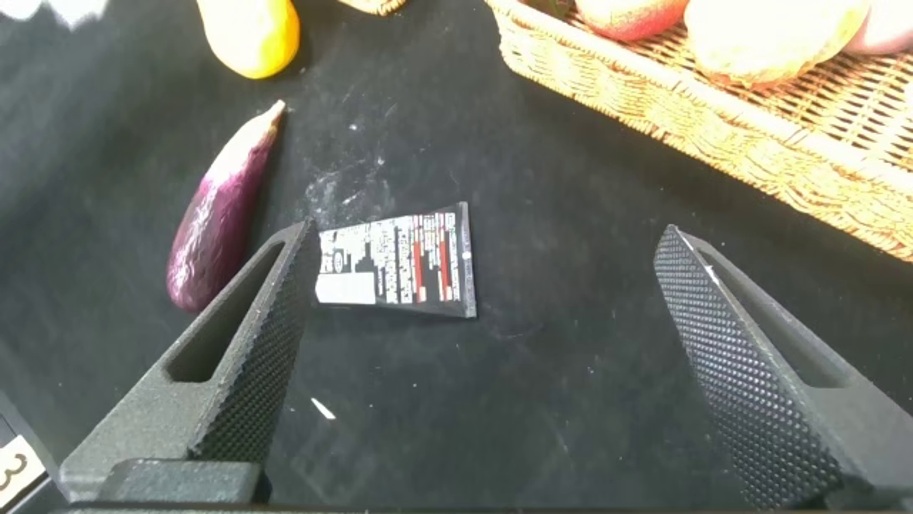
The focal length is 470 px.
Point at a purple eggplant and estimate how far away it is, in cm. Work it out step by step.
Location: (210, 240)
Edges: (191, 312), (241, 127)
Apparent span = √((241 - 191)² + (312 - 127)²) = 192 px
Real span ≈ 14.5 cm
Depth = focal length · real span / apparent span = 470 · 14.5 / 192 = 35.5 cm
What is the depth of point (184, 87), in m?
0.415
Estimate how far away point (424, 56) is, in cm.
34.5
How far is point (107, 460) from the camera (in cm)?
6.4
